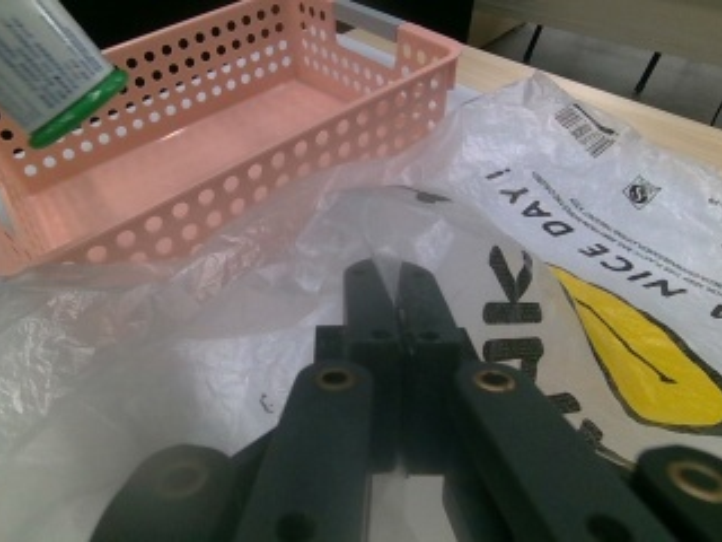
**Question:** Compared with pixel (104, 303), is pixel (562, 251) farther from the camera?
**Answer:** yes

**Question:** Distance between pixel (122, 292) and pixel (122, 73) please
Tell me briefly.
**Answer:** The vector from pixel (122, 292) to pixel (122, 73) has a length of 11.7 cm.

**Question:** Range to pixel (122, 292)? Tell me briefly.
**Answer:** From the viewpoint of this photo, pixel (122, 292) is 23.3 cm away.

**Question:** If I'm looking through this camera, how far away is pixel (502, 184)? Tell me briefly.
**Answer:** Pixel (502, 184) sits 30.7 cm from the camera.

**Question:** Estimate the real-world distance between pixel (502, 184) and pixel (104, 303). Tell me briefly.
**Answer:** The distance from pixel (502, 184) to pixel (104, 303) is 23.4 cm.

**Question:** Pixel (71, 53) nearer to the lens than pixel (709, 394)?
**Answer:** yes

